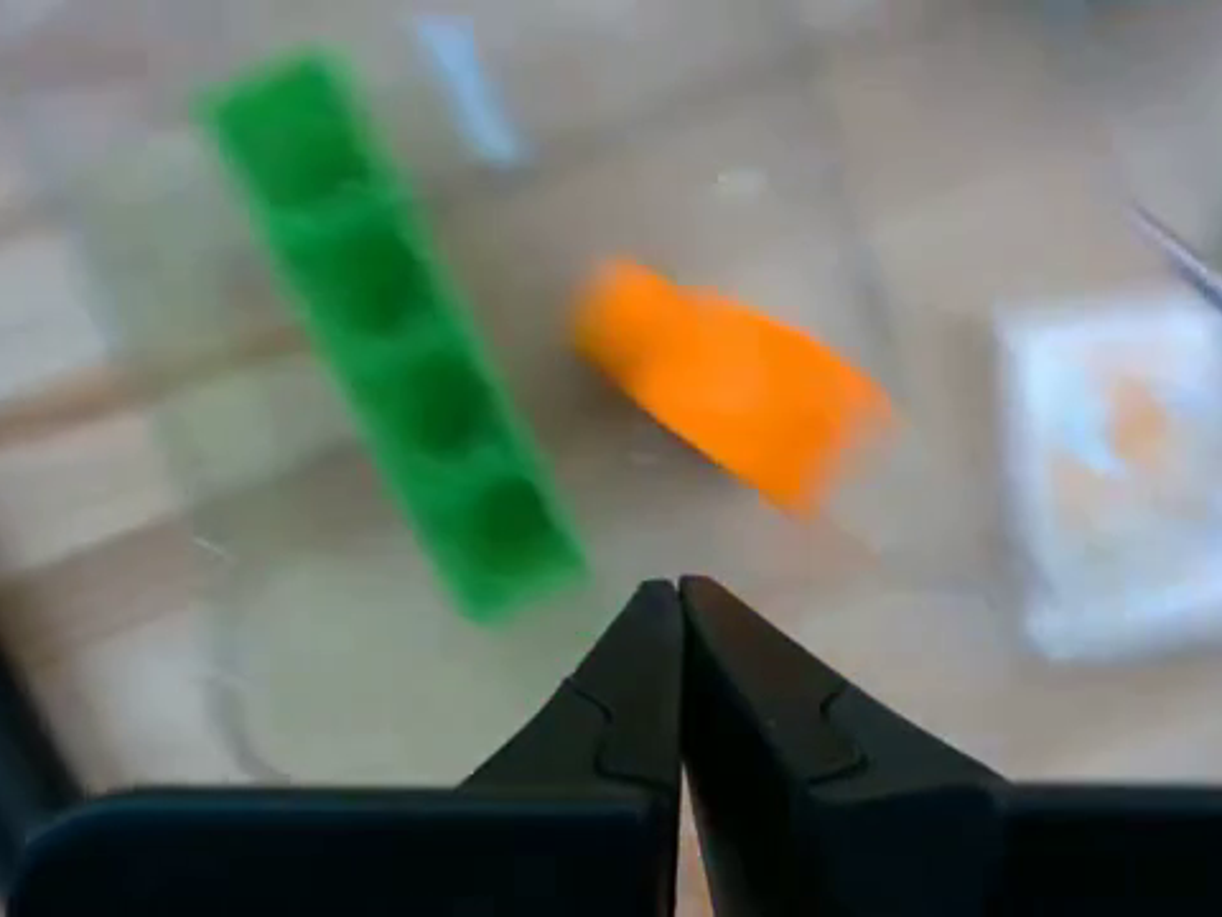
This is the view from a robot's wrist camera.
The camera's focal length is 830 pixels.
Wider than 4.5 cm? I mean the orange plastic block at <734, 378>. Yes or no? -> no
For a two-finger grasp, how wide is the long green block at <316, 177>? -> I'd estimate 3.2 cm.
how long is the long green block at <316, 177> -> Best guess, 12.7 cm.
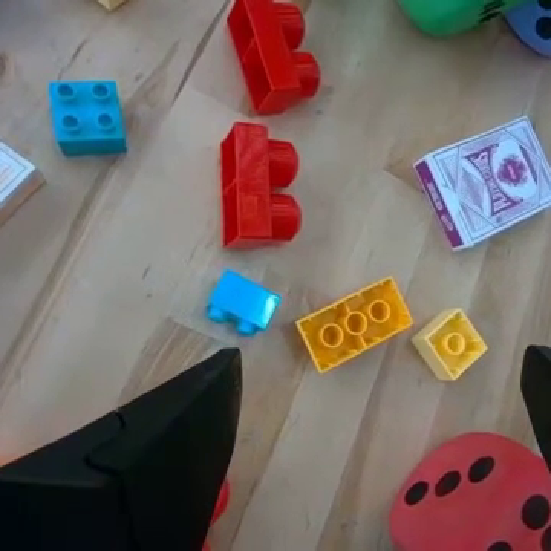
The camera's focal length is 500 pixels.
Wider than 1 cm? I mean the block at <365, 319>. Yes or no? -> yes
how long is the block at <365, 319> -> Best guess, 6.2 cm.
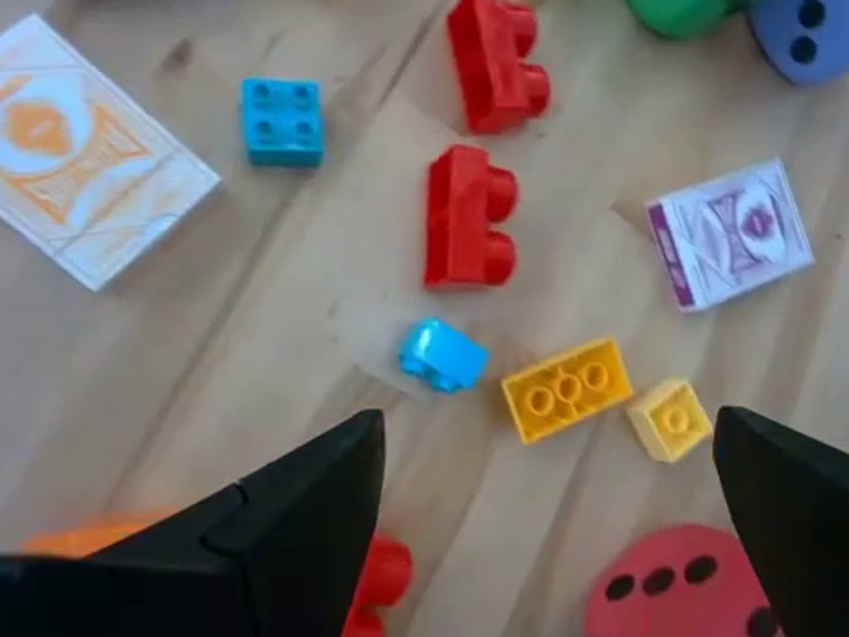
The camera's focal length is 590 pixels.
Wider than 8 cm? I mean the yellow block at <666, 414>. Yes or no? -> no
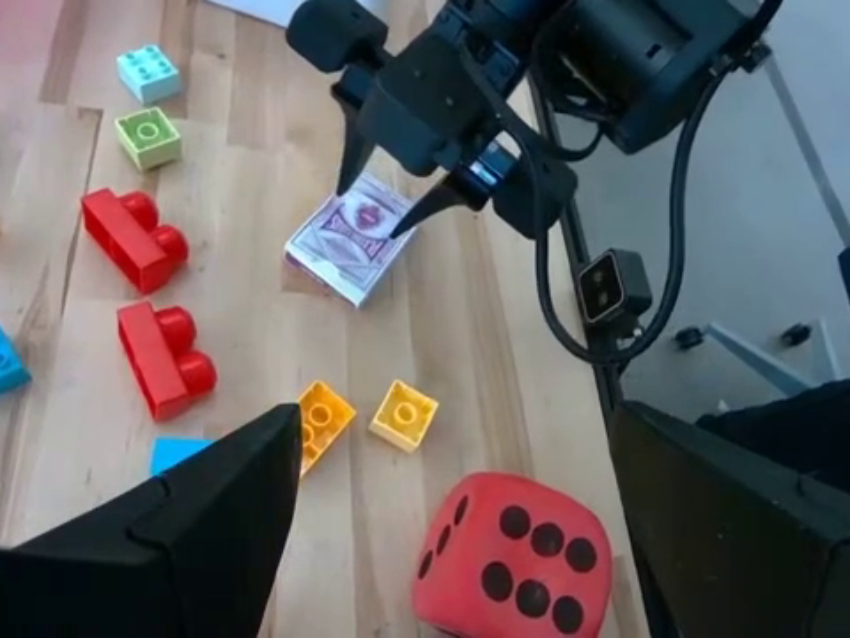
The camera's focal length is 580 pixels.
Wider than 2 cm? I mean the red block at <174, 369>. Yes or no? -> yes
